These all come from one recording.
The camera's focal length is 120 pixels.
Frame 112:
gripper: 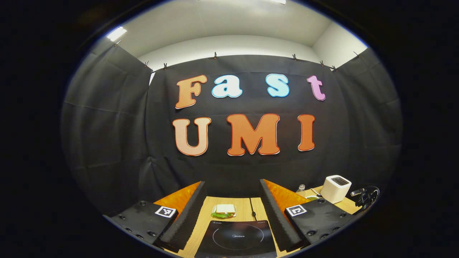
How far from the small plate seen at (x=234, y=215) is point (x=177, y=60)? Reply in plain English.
Close to 216.7 cm.
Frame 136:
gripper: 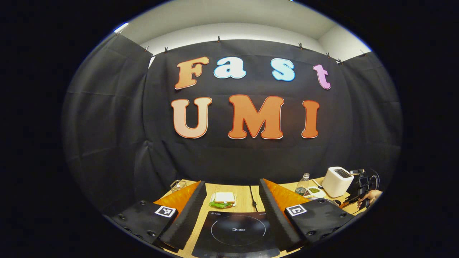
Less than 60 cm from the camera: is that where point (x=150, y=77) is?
no
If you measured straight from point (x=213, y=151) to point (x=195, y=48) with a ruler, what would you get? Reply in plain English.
I'd say 102.6 cm.
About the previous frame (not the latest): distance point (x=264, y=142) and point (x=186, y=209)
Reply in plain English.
Looks like 67.7 cm.
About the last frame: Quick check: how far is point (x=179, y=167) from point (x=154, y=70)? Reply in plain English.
Close to 99.3 cm.
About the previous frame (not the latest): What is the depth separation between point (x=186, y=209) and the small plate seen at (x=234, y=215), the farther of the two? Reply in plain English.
Approximately 37.3 cm.
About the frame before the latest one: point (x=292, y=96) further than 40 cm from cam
yes
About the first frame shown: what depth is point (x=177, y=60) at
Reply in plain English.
Maybe 133.3 cm.
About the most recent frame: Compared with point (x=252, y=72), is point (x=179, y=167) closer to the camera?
no
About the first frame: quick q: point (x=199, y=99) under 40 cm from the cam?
no
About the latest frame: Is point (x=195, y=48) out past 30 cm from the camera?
yes
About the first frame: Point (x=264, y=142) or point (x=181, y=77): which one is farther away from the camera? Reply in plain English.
Point (x=181, y=77), it's more distant.
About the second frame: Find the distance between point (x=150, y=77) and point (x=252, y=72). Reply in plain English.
Straight line: 86.2 cm.
